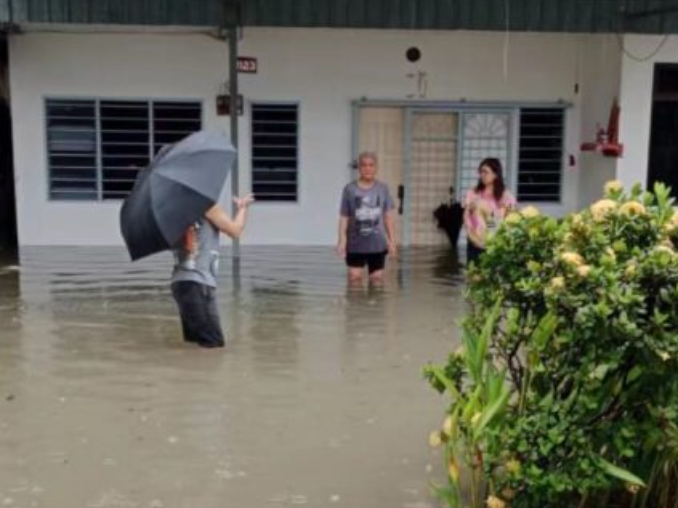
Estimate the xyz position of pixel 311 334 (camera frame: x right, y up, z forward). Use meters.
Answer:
(-0.21, -0.62, 9.25)

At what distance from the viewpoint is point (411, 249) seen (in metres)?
15.5

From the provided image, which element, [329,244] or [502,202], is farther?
[329,244]

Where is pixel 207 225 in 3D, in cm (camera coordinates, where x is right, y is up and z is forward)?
(-92, 20, 843)

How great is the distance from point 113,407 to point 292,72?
362 inches

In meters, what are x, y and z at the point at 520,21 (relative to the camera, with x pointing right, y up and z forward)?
(2.22, 2.83, 14.89)

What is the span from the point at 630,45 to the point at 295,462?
412 inches

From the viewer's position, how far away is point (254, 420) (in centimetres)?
658

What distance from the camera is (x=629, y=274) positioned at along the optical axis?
4571mm

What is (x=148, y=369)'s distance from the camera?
786 centimetres

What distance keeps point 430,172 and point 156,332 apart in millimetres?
7559

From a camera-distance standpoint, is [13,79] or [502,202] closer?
[502,202]

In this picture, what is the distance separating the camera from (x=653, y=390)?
15.5ft

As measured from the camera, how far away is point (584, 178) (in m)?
16.0

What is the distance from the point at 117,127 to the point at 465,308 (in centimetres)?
644

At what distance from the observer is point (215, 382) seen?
297 inches

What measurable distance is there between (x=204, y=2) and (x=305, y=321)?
6.01 m

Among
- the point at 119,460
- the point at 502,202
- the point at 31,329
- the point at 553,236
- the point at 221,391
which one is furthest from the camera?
the point at 502,202

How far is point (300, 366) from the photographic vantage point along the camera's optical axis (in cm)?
804

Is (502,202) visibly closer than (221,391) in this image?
No

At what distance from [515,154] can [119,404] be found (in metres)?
10.0

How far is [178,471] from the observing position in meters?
5.63

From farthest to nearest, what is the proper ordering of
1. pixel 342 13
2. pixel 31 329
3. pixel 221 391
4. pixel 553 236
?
1. pixel 342 13
2. pixel 31 329
3. pixel 221 391
4. pixel 553 236
